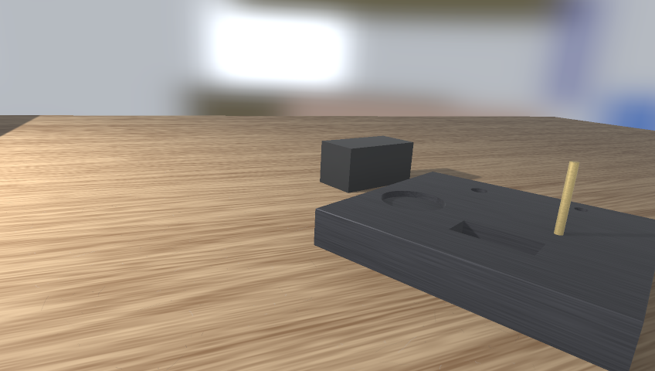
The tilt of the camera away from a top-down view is 74 degrees.
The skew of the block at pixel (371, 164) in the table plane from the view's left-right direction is 38 degrees.
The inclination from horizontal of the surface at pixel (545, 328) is 90 degrees.
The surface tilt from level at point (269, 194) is 0 degrees.
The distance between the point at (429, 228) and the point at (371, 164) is 19.1 cm.
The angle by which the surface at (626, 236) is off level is 0 degrees.
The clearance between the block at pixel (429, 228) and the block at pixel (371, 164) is 5.7 cm.
